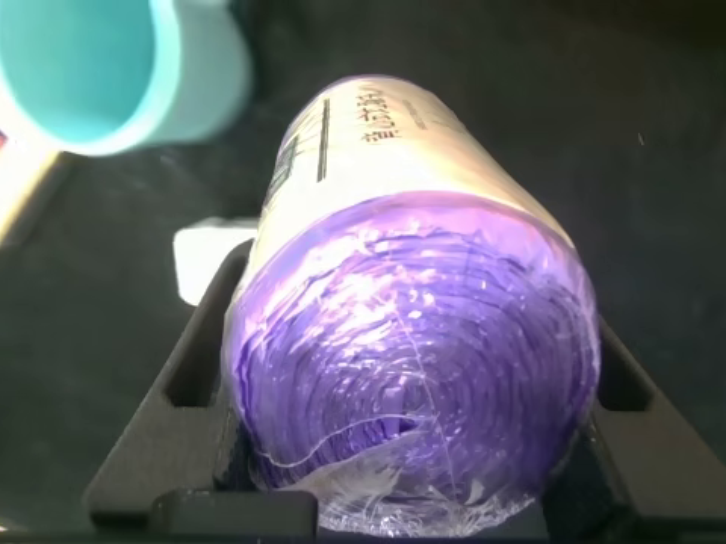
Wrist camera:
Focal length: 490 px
**Distance of pixel (465, 336) from the lens?**
Around 6.7 centimeters.

**Find the depth of pixel (49, 358).**
About 33.3 centimeters from the camera.

**Find the distance between pixel (684, 216) and the camera.**
Somewhere near 24.9 centimeters.

